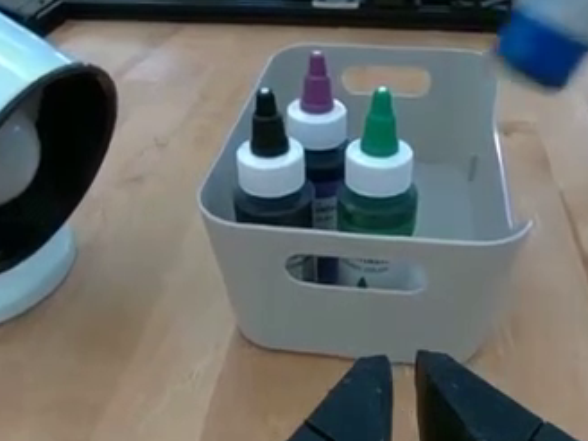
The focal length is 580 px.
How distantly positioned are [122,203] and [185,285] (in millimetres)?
94

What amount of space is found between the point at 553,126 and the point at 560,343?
0.747 ft

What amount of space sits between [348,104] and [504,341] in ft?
0.607

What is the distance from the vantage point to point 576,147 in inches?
16.08

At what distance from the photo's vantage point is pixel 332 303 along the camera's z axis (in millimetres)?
240

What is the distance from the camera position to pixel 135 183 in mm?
397

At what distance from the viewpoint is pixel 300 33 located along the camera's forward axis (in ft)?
2.004

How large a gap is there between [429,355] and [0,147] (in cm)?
22.0

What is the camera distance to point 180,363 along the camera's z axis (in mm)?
269

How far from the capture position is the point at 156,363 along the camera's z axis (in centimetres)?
27.0

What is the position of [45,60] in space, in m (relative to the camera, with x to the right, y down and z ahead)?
(-0.096, -0.062, 0.240)

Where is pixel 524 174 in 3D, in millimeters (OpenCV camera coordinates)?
(155, -31, 383)

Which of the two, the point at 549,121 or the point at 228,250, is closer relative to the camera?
the point at 228,250

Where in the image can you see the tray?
[474,207]

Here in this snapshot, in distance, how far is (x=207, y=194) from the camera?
238 millimetres

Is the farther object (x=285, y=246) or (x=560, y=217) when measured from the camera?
(x=560, y=217)

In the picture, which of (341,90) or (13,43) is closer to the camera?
(13,43)

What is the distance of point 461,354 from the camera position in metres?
0.251
